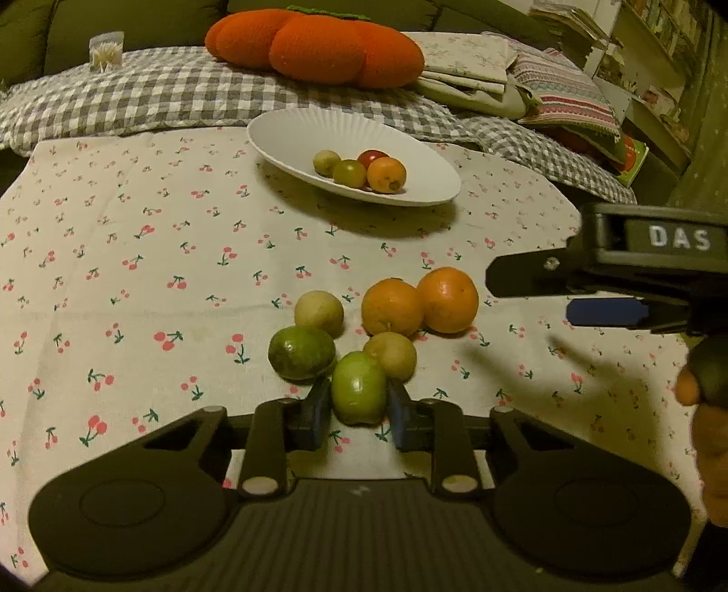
### Given the surface at (552, 369) and the surface at (177, 561), return the one closer to the camera.
a. the surface at (177, 561)
b. the surface at (552, 369)
a

### what is distance between the surface at (262, 465) and the surface at (351, 214)
a. 15 centimetres
b. 24 centimetres
c. 9 centimetres
d. 39 centimetres
b

### Depth estimate for the surface at (262, 465), please.
a. 7 centimetres
b. 11 centimetres
c. 4 centimetres
a

### How far is the surface at (226, 170) away from the surface at (200, 403)?
a. 23 centimetres
b. 45 centimetres
c. 6 centimetres
d. 12 centimetres
a

### Kindly provide the distance between the surface at (552, 369) and the surface at (372, 345).
a. 14 centimetres
b. 29 centimetres
c. 7 centimetres
d. 3 centimetres
a

### Looking at this photo, what's the depth of the surface at (372, 345)?
a. 17 centimetres
b. 11 centimetres
a

### Could you figure out which of the surface at (200, 403) and the surface at (351, 214) is farther away?
a. the surface at (351, 214)
b. the surface at (200, 403)
a

